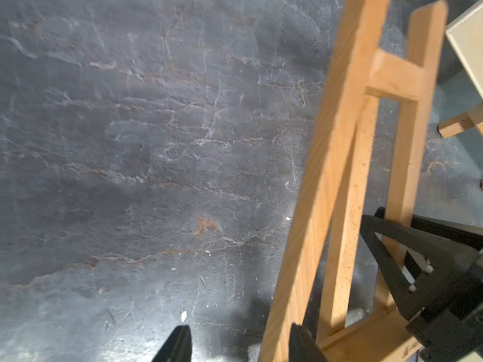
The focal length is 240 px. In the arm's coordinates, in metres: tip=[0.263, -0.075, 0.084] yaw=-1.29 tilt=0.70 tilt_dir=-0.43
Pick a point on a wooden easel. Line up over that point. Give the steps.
Wooden easel: at (365, 349)
Where the gripper would land: (185, 290)
Gap right in the picture ≈ 0.115 m
Gap up in the picture ≈ -0.042 m
Picture right, in the arm's axes = (cos(yaw), sin(yaw)) = (cos(-1.29), sin(-1.29)) = (0.277, -0.961)
Picture up, in the arm's axes = (-sin(yaw), cos(yaw)) = (0.961, 0.277)
Move = gap right * picture right + gap up * picture up = 0.115 * (0.277, -0.961) + (-0.042) * (0.961, 0.277) = (-0.009, -0.122) m
Goal = tip + move = (0.263, -0.075) + (-0.009, -0.122) = (0.254, -0.197) m
Length of the move = sqrt((-0.009)^2 + (-0.122)^2) = 0.122 m
Already lined up (within 0.02 m)? 0.122 >= 0.02, so no
